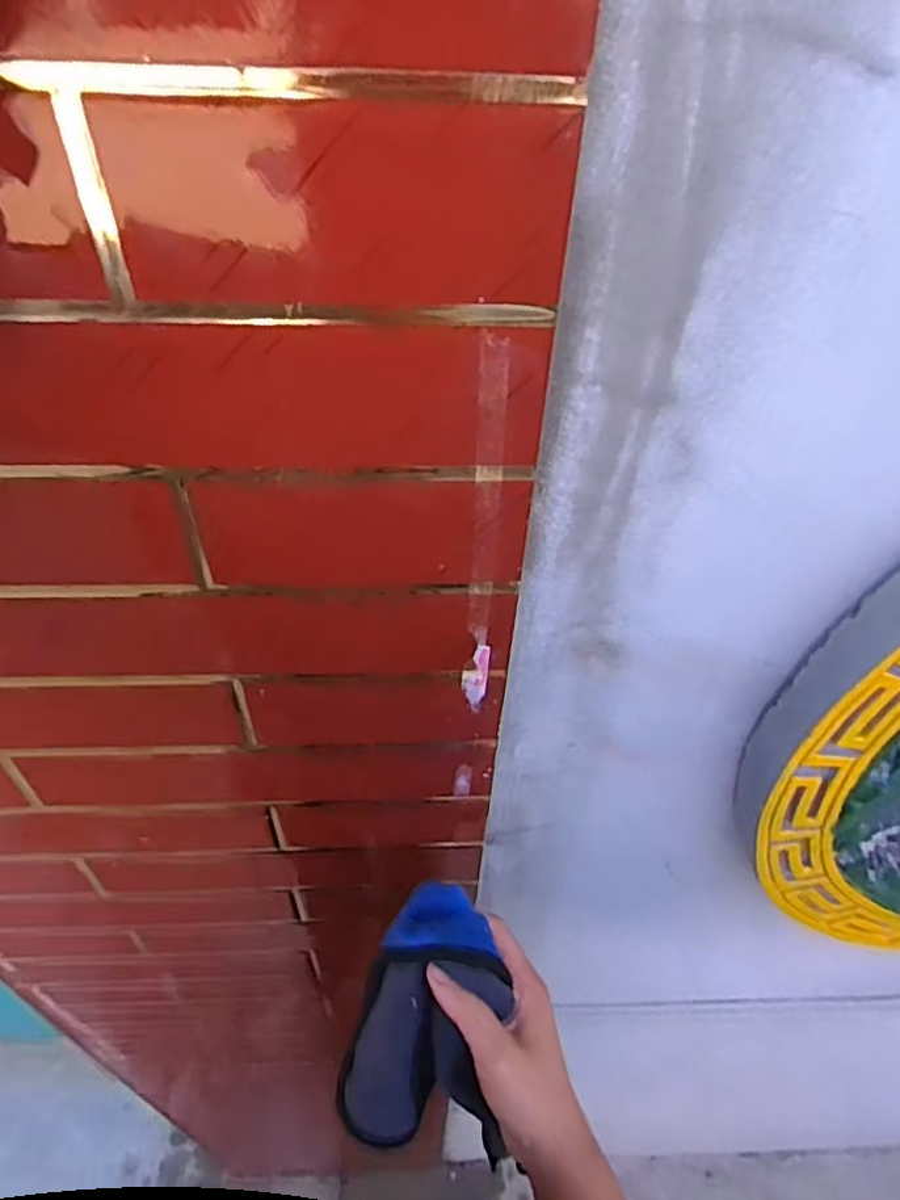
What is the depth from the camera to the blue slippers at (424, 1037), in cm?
43.1
